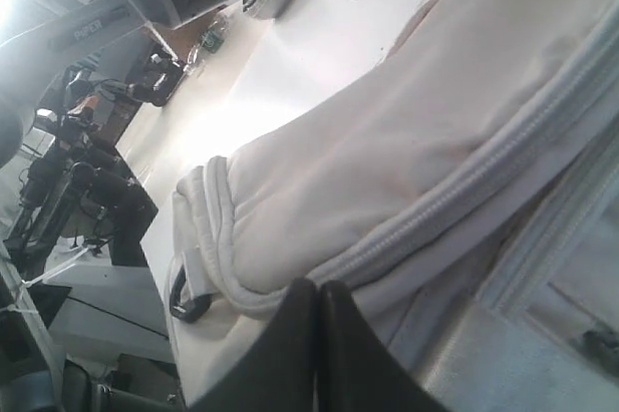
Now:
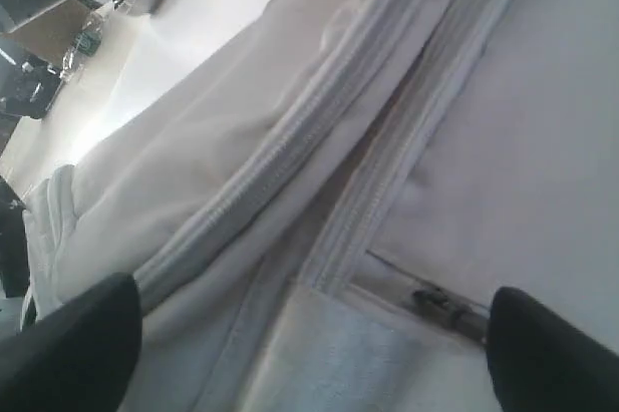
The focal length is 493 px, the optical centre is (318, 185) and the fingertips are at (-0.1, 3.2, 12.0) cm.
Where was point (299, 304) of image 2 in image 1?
[473, 323]
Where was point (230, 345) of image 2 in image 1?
[391, 352]
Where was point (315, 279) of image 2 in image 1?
[493, 301]
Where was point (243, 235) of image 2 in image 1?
[428, 247]
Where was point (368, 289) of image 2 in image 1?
[540, 320]
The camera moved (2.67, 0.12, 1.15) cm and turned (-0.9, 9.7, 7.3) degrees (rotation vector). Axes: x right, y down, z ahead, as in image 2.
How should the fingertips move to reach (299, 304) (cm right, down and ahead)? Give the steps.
Same point in image 1: (473, 323)
Lens distortion: small
Corrected for the turn = (473, 323) rotated by (0.9, -9.7, -7.3) degrees = (400, 295)
Shift in x = 400 − 299 = 101 px
Pixels from centre = 400 − 318 = 82 px
Depth = (focal length × move right − pixels from centre × move ahead) ÷ shift = (493 × 2.67 − 82 × 1.15) ÷ 101 = (1316.31 − 94.3) ÷ 101 = 1222.01 ÷ 101 = 12.1 cm
Right of the camera = (x − centre x) × depth ÷ focal length = (299 − 318) × 12.1 ÷ 493 = -0.5 cm
Down from the camera = (y − centre y) × depth ÷ focal length = (304 − 185) × 12.1 ÷ 493 = 2.9 cm
Offset = (right, down, depth) − fingertips = (-0.5, 2.9, 12.1) − (-0.1, 3.2, 12.0) = (-0.4, -0.3, 0.1) cm
Would closing now pinch that exact spot? yes
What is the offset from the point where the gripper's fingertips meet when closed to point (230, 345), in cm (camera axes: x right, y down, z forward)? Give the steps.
Same point in image 1: (391, 352)
Lens distortion: small
Corrected for the turn = (391, 352) rotated by (0.9, -9.7, -7.3) degrees = (327, 336)
Shift in x = 327 − 230 = 97 px
Pixels from centre = 327 − 318 = 9 px
Depth = (focal length × move right − pixels from centre × move ahead) ÷ shift = (493 × 2.67 − 9 × 1.15) ÷ 97 = (1316.31 − 10.35) ÷ 97 = 1305.96 ÷ 97 = 13.5 cm
Right of the camera = (x − centre x) × depth ÷ focal length = (230 − 318) × 13.5 ÷ 493 = -2.4 cm
Down from the camera = (y − centre y) × depth ÷ focal length = (345 − 185) × 13.5 ÷ 493 = 4.4 cm
Offset = (right, down, depth) − fingertips = (-2.4, 4.4, 13.5) − (-0.1, 3.2, 12.0) = (-2.3, 1.2, 1.5) cm
Would closing now pinch that exact spot? maybe
